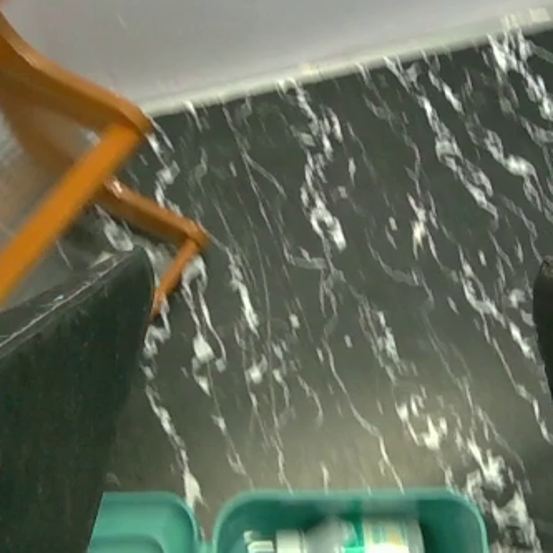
What's the forward offset of the white bottle at (371, 547) from the fingertips along the tool axis? (in meters) Just the number.
=> 0.012
Side of the white bottle at (371, 547) with respect to the end effector: left or right?
=> right
